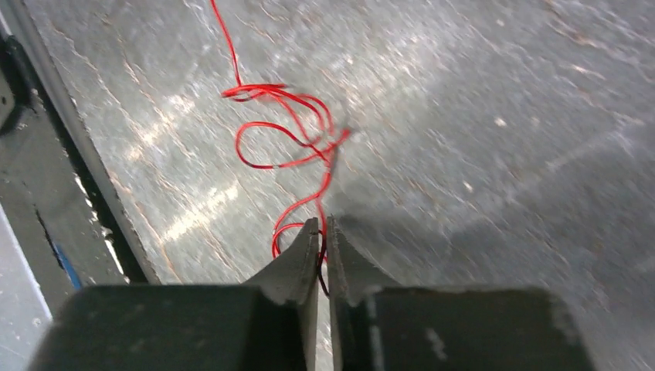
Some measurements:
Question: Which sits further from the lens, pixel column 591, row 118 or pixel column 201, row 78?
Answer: pixel column 201, row 78

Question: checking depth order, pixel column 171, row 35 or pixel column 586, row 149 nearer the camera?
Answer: pixel column 586, row 149

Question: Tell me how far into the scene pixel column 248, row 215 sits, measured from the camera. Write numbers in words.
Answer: eighteen centimetres

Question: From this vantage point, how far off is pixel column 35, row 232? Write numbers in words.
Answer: twenty-seven centimetres

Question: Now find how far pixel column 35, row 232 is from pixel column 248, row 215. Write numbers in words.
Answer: twenty-two centimetres

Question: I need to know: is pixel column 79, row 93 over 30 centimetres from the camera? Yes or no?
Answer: no

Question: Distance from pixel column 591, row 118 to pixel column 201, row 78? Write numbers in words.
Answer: seventeen centimetres

